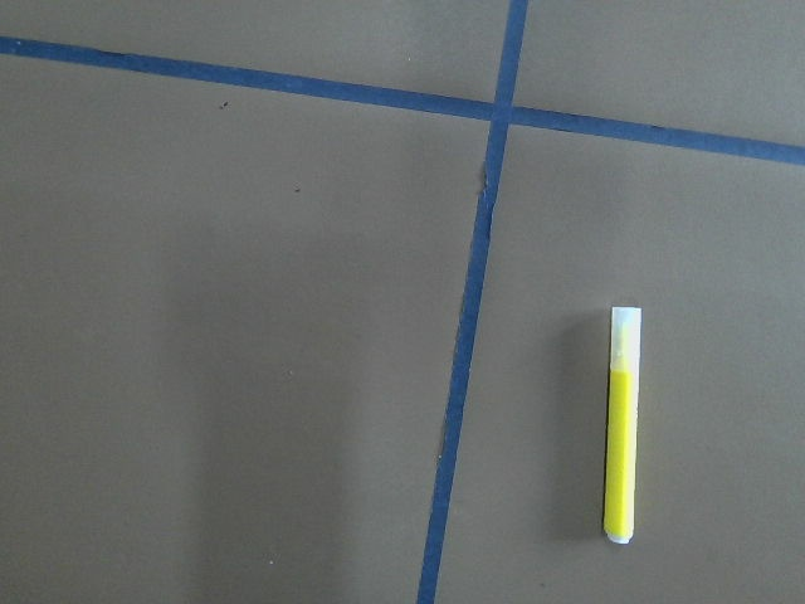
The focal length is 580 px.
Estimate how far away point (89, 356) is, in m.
0.34
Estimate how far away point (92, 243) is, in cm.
34.3
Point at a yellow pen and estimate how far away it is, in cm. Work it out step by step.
Position in the image: (620, 429)
Edge pixels: (617, 542), (625, 307)
Size in pixels = √((625 - 617)² + (542 - 307)²) = 235 px
Real size ≈ 13.5 cm
Distance = focal length × real size / size in pixels = 580 × 13.5 / 235 = 33.3 cm
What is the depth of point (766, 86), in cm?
33.0
